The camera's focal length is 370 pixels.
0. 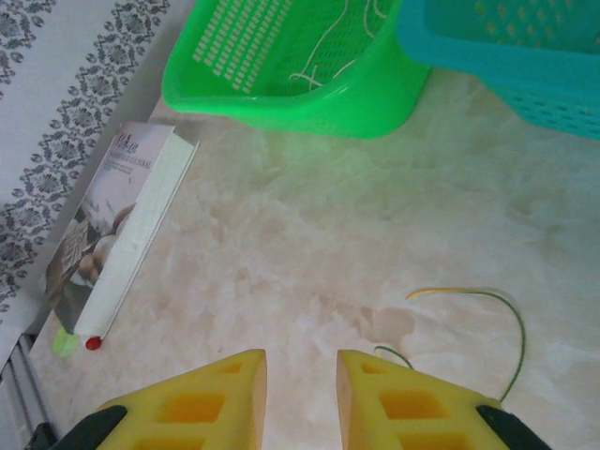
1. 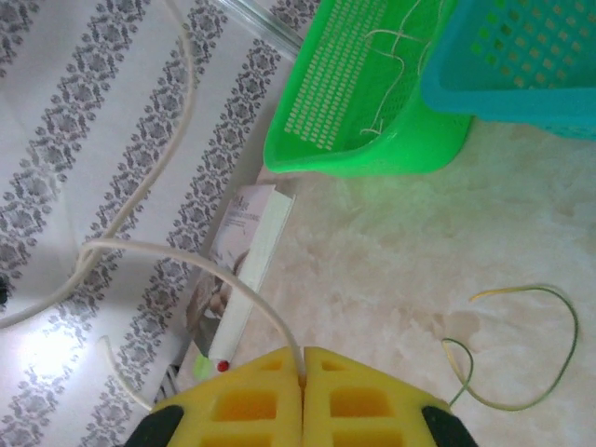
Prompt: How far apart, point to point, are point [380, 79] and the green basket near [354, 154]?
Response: approximately 237 mm

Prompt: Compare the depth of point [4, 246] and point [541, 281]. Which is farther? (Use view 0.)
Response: point [4, 246]

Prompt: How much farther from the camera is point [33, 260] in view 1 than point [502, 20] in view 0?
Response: 421 mm

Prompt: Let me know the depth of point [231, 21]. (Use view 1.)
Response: approximately 746 mm

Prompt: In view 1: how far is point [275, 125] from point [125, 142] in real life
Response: approximately 354 mm

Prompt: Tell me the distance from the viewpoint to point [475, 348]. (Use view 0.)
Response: approximately 204 mm

